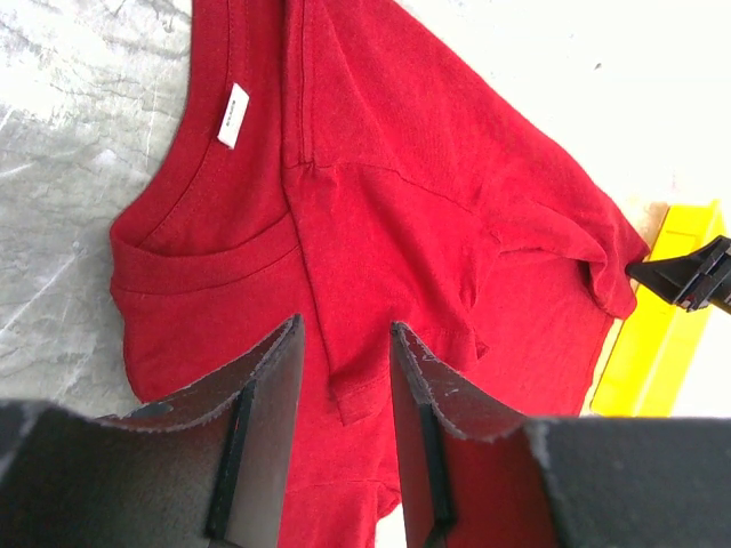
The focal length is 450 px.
more remote of the spot at pixel (419, 307) and the cloth at pixel (400, 194): spot at pixel (419, 307)
d(the spot at pixel (581, 367), the cloth at pixel (400, 194)) (inches): 18.4
the spot at pixel (674, 239) z distance from camera (inches): 26.3
Distance (the spot at pixel (278, 18), the spot at pixel (165, 464)) (inches): 9.0
the spot at pixel (227, 150)–the spot at pixel (266, 433) distance (inches): 6.5
